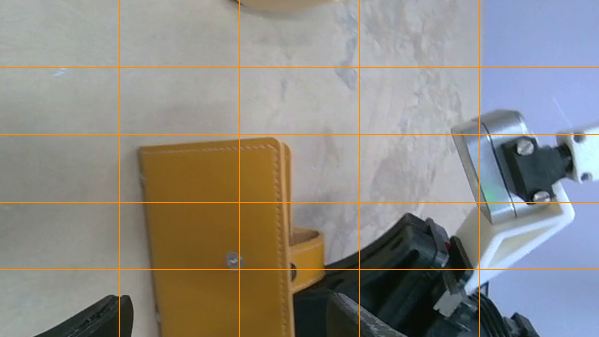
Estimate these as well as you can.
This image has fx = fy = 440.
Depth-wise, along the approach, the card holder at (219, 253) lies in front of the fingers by 0.05 metres.
